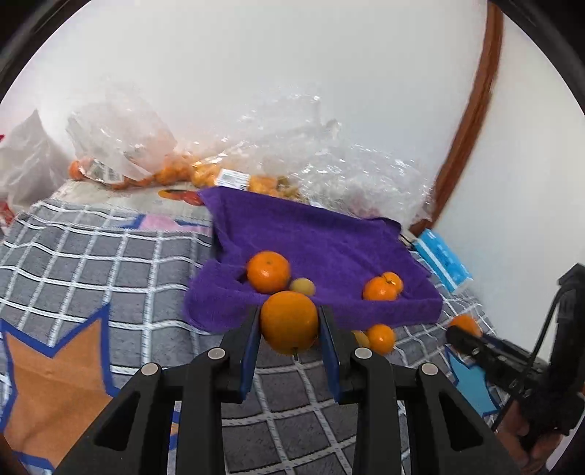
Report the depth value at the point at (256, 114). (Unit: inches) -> 12.9
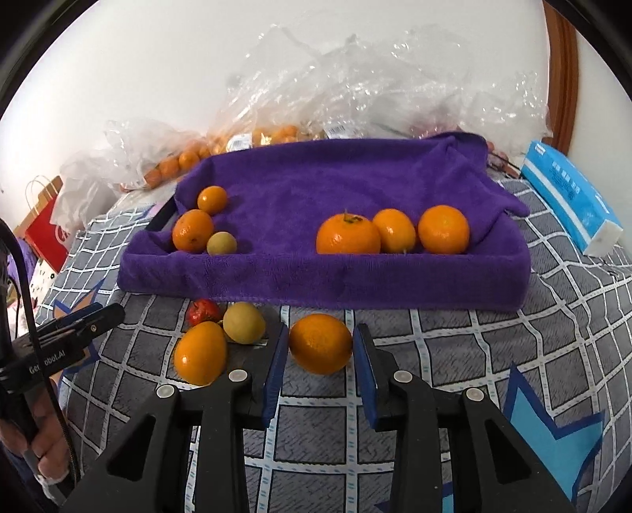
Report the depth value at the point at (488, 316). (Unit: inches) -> 5.2
